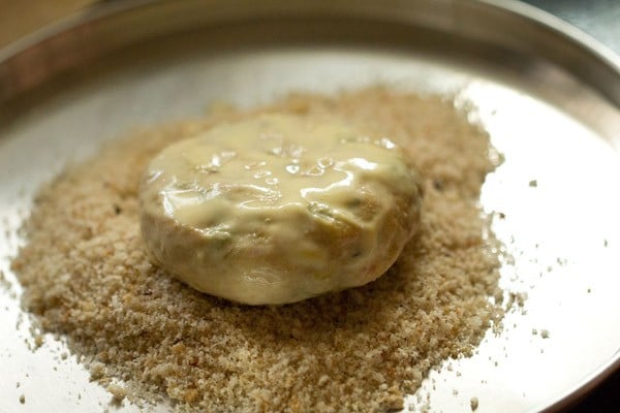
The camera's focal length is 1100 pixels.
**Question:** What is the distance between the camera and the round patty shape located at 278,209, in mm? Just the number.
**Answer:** 248

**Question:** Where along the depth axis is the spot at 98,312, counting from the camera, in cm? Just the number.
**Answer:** 25.9

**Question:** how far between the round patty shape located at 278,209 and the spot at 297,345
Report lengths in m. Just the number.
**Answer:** 0.031

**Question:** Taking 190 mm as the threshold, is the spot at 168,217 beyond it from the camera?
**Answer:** Yes

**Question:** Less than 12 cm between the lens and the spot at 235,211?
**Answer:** No

